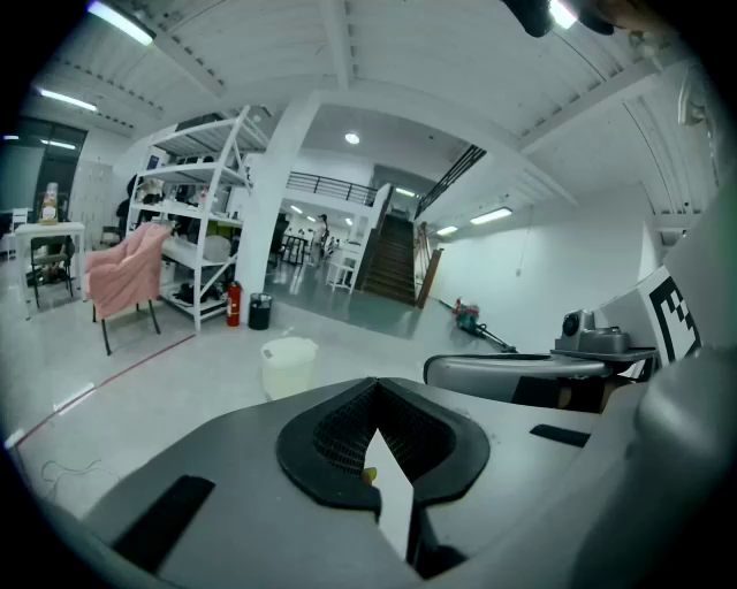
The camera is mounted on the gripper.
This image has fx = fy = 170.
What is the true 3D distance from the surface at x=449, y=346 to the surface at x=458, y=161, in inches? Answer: 166.8
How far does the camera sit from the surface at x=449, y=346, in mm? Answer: 1942
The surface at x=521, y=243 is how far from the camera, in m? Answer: 2.450
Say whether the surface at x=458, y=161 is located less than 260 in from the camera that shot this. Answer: yes
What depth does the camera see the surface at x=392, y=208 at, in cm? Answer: 723.5
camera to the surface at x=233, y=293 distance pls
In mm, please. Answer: 1383
